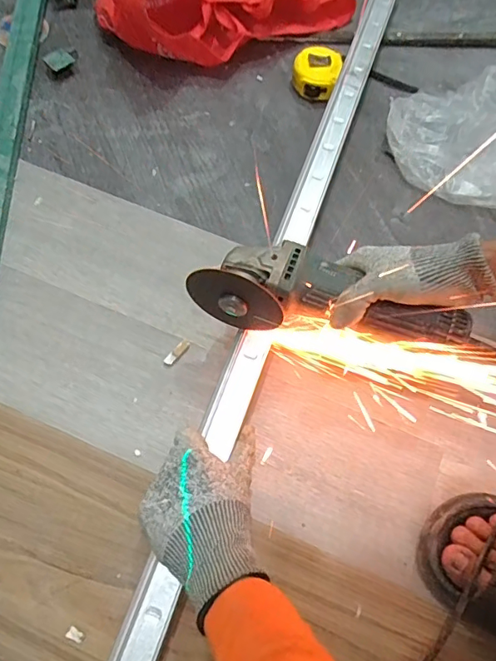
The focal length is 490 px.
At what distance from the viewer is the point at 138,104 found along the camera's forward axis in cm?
75.0

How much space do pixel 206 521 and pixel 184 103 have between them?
606 mm

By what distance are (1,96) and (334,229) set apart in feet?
1.661

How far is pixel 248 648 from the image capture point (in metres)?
0.319

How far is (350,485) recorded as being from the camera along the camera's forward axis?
0.535 meters

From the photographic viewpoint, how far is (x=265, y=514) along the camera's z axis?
0.516m

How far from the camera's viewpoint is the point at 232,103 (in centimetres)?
74.6

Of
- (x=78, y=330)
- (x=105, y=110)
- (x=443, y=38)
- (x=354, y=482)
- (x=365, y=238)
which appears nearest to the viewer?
(x=354, y=482)

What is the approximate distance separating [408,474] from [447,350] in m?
0.162

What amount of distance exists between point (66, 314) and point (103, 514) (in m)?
0.239

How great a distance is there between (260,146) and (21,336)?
16.54 inches

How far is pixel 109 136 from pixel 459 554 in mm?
689

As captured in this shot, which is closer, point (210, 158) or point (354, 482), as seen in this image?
point (354, 482)

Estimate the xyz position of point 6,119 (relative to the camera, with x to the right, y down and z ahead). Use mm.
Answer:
(-338, -295, 688)

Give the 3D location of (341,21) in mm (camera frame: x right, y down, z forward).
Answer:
(159, -526, 837)

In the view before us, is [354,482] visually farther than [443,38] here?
No

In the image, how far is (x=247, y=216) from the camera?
26.19 inches

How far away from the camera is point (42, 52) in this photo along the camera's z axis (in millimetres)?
790

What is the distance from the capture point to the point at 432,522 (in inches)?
19.57

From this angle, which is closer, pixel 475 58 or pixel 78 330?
pixel 78 330

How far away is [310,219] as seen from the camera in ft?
1.964

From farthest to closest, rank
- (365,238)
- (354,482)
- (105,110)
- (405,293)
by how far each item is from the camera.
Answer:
1. (105,110)
2. (365,238)
3. (354,482)
4. (405,293)

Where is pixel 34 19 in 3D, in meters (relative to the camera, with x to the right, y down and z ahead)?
(-0.342, -0.497, 0.788)
